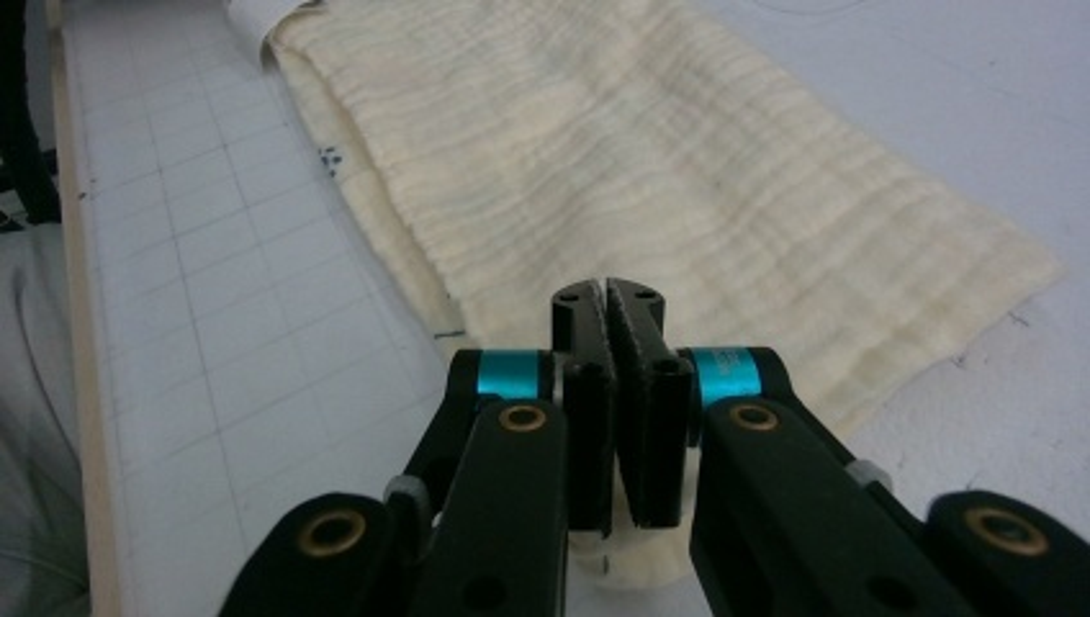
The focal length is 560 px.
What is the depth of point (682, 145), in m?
0.19
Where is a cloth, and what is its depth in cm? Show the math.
Pixel: (669, 155)
Opposite edges: (303, 116), (1048, 281)
Size in the image = sqrt((1048 - 303)^2 + (281 - 116)^2) = 763 px
Physical size: about 24.8 cm
Depth = focal length * physical size / size in the image = 560 * 24.8 / 763 = 18.2 cm
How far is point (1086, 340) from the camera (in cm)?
13.9
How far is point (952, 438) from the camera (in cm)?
12.7
